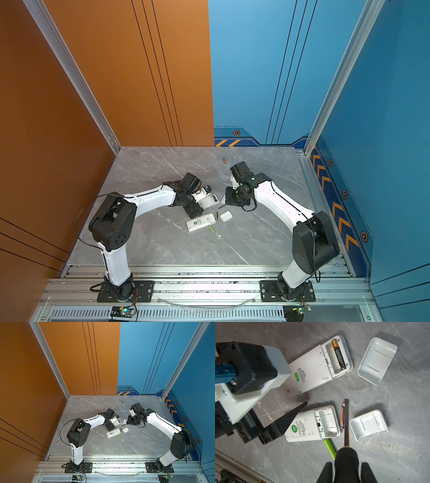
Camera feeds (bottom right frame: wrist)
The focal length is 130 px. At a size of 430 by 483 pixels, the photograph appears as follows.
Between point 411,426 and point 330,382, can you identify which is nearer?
point 411,426

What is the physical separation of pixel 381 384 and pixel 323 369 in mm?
94

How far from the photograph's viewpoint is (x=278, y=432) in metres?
0.204

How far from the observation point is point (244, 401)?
16.2 centimetres

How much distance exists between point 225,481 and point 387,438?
21.91 inches

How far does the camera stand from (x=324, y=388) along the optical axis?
0.775 ft

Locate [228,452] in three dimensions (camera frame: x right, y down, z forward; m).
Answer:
(-0.288, 0.149, 0.483)

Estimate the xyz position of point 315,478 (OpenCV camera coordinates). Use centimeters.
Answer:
(-1.2, 15.2, 29.3)

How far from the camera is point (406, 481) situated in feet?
0.606

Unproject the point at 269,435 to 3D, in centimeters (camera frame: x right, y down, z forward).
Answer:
(-7.6, 4.5, 21.5)

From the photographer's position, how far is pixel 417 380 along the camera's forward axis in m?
0.150

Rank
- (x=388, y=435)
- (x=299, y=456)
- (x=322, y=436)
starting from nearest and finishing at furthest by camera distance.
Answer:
(x=388, y=435)
(x=322, y=436)
(x=299, y=456)

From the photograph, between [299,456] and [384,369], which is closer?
[384,369]

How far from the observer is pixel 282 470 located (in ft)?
1.139

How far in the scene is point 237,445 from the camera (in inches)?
17.41

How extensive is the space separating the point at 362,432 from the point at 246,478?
1.366 feet

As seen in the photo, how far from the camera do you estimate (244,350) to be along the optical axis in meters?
0.121

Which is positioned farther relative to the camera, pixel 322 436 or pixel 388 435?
pixel 322 436

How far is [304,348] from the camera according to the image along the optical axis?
0.795 ft

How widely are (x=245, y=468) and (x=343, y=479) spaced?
18.50 inches

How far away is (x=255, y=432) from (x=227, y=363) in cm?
10.9

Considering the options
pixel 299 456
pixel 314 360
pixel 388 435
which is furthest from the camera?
pixel 299 456

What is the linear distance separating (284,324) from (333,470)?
27.8 centimetres
